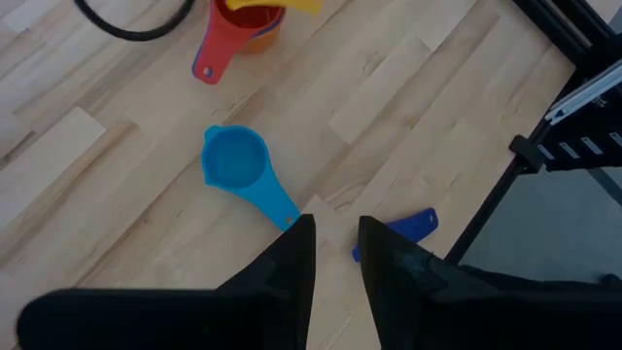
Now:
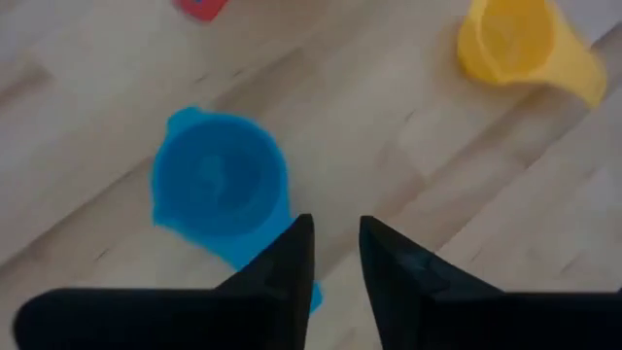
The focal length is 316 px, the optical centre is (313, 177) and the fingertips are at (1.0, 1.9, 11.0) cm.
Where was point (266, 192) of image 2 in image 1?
[259, 164]
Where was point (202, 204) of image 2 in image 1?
[228, 174]
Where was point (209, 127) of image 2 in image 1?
[225, 134]
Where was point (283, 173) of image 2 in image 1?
[266, 152]
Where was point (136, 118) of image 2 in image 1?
[185, 137]
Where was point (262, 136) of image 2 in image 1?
[254, 134]
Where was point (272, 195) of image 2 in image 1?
[262, 165]
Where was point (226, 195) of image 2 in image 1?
[239, 168]
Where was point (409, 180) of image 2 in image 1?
[340, 148]
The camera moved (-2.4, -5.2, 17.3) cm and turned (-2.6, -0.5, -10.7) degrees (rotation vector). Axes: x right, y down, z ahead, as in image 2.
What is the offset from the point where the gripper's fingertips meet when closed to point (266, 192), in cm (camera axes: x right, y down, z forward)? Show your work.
Same point in image 1: (259, 164)
Lens distortion: small
Corrected for the turn = (259, 164) rotated by (2.6, 0.5, 10.7) degrees = (266, 140)
Parallax in y = 140 - 192 = -52 px
Pixels from centre = 140 - 177 = -37 px
Depth = (focal length * move down - pixels from centre * move ahead) / parallax = (316 * (-5.2) - (-37) * 17.3) / (-52) = (-1643.2 - (-640.1)) / (-52) = -1003.1 / (-52) = 19.3 cm
Right of the camera = (x - centre x) * depth / focal length = (266 - 313) * 19.3 / 316 = -2.9 cm
Down from the camera = (y - centre y) * depth / focal length = (192 - 177) * 19.3 / 316 = 0.9 cm
Offset = (right, down, depth) - fingertips = (-2.9, 0.9, 19.3) - (1.0, 1.9, 11.0) = (-3.9, -1.0, 8.3) cm
Would closing now pinch that exact spot? no
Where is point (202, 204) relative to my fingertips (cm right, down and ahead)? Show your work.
Same point in image 1: (228, 174)
Lens distortion: small
Corrected for the turn = (228, 174) rotated by (2.6, 0.5, 10.7) degrees = (234, 144)
Parallax in y = 144 - 204 = -60 px
Pixels from centre = 144 - 177 = -33 px
Depth = (focal length * move down - pixels from centre * move ahead) / parallax = (316 * (-5.2) - (-33) * 17.3) / (-60) = (-1643.2 - (-570.9)) / (-60) = -1072.3 / (-60) = 17.9 cm
Right of the camera = (x - centre x) * depth / focal length = (202 - 313) * 17.9 / 316 = -6.3 cm
Down from the camera = (y - centre y) * depth / focal length = (204 - 177) * 17.9 / 316 = 1.5 cm
Offset = (right, down, depth) - fingertips = (-6.3, 1.5, 17.9) - (1.0, 1.9, 11.0) = (-7.3, -0.4, 6.9) cm
Would closing now pinch that exact spot? no
